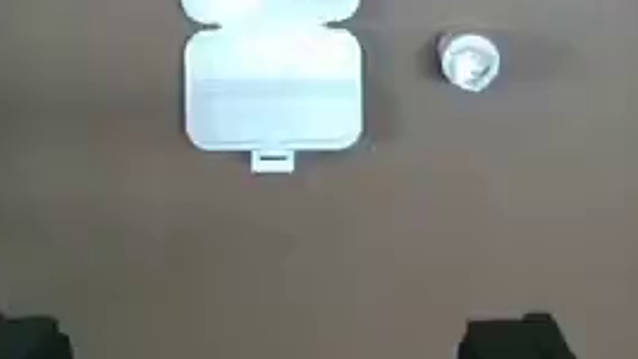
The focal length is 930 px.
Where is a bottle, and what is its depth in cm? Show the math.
Pixel: (467, 63)
Endpoints: (436, 62), (500, 62)
Span in pixels = 500 - 436 = 64 px
Physical span ~ 3.8 cm
Depth = focal length * physical span / span in pixels = 930 * 3.8 / 64 = 55.2 cm
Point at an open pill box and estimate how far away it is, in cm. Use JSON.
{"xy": [266, 29], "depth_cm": 57.7}
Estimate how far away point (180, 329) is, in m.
0.634
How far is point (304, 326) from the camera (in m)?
0.631
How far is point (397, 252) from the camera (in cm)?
61.8
